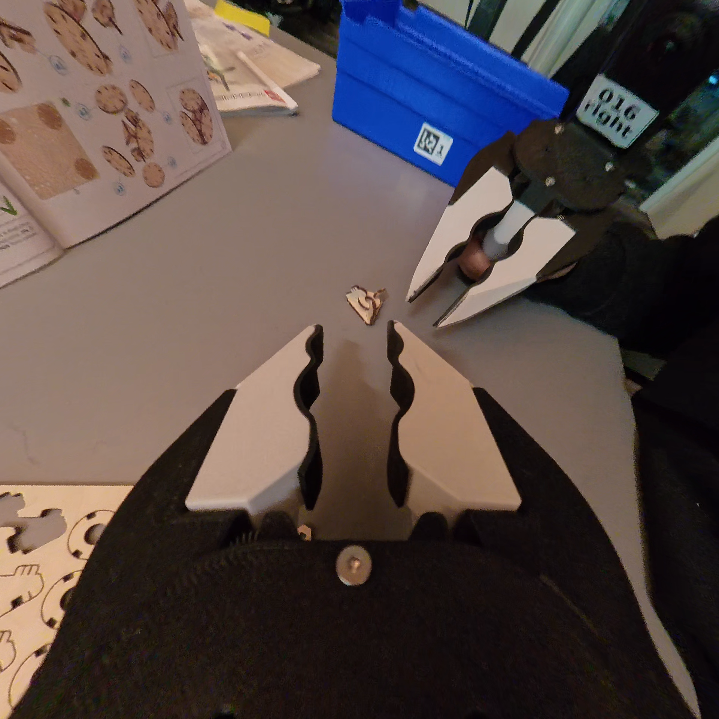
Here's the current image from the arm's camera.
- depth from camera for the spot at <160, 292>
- 194 mm, roughly.
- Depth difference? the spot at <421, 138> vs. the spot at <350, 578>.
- It's 319 mm deeper.
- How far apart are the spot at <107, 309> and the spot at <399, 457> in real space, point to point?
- approx 196 mm
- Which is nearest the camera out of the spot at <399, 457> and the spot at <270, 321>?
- The spot at <399, 457> is nearer.
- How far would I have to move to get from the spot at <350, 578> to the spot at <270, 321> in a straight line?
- Best guess: 180 mm.
